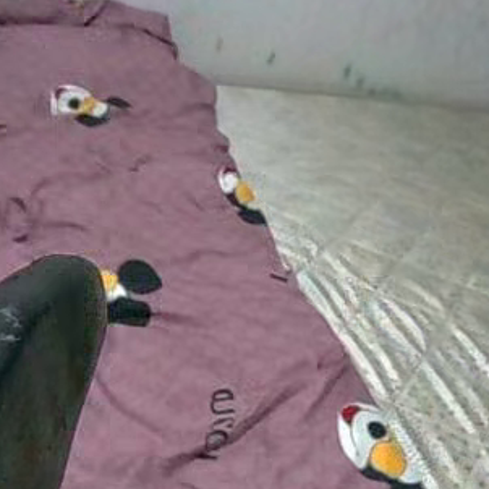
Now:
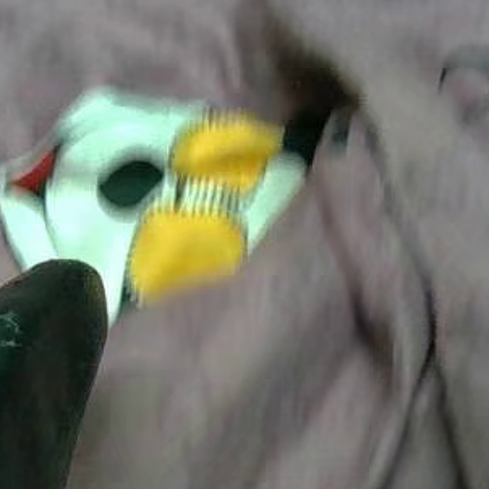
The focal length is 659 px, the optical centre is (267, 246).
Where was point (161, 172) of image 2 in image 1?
out of view
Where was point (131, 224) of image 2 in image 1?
out of view
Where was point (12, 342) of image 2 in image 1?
on the gripper
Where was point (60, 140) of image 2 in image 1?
out of view
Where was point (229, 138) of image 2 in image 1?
out of view
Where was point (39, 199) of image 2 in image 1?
out of view
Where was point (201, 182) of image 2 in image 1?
out of view
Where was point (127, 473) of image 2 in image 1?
out of view
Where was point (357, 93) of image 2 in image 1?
out of view
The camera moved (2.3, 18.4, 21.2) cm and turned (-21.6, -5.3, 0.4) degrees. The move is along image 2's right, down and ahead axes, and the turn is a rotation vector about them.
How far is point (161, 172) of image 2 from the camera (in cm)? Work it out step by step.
In image 1: out of view, so can't triangulate
Depth ~ 20.9 cm
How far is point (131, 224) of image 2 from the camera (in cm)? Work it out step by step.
In image 1: out of view, so can't triangulate
Depth ~ 20.1 cm
